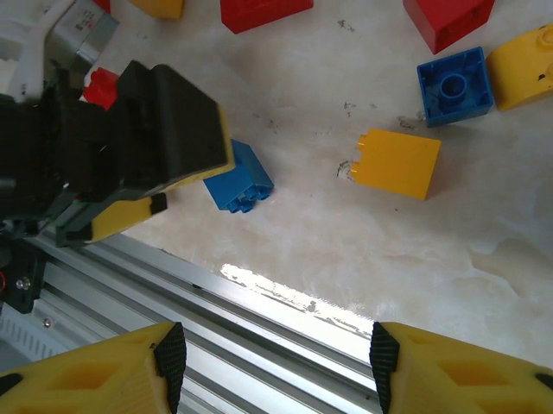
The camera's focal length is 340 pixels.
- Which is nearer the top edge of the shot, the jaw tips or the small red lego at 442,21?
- The small red lego at 442,21 is nearer the top of the shot than the jaw tips.
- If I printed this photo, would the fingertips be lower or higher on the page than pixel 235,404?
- The fingertips are higher in the photo.
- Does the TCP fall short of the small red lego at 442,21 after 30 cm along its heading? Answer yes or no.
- no
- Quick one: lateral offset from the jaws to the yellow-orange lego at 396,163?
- 6.4 cm to the right, more or less.
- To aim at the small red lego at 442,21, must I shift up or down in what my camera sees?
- Up.
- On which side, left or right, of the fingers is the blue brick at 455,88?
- Right!
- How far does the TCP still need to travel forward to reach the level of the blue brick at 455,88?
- I'd say 12.5 cm.
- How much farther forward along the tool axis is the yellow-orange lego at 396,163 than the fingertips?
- 10.6 cm.
